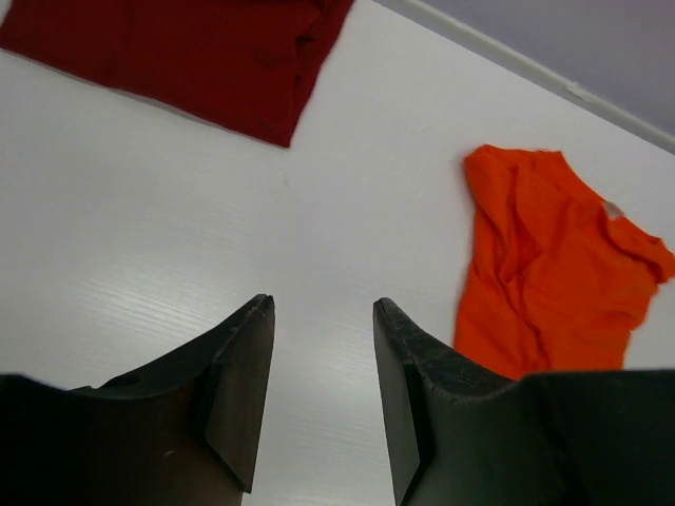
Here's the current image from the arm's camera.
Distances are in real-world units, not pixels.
Q: distance between point <406, 273> and point <199, 234>? 188 mm
If you stretched a string from point <496, 207> straight to point <289, 256>, how long would it be? 215 mm
Find the depth of point <108, 288>. 312 mm
Give me the depth of point <289, 256>. 359 mm
